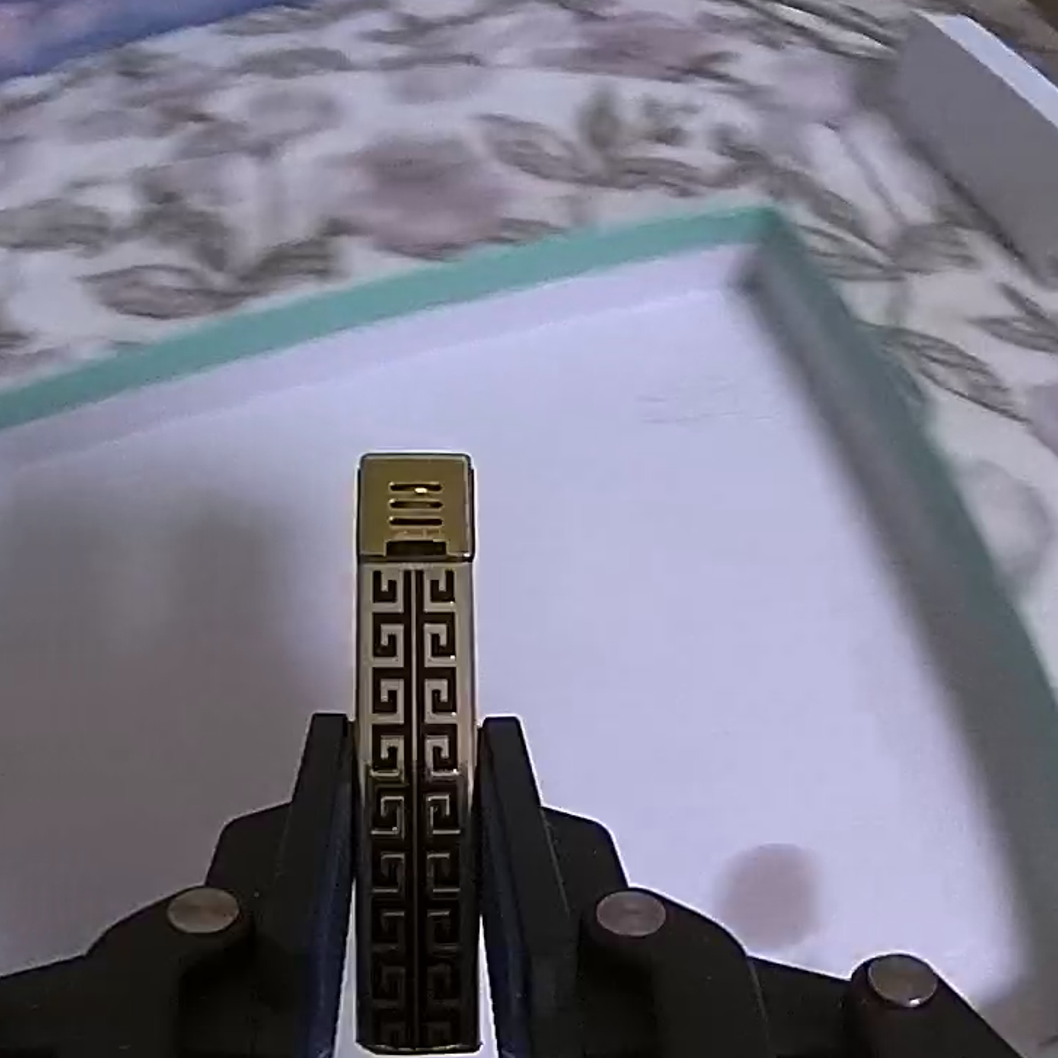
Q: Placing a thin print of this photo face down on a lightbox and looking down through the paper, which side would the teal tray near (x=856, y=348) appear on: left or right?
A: left
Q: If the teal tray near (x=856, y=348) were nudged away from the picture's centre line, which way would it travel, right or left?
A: right
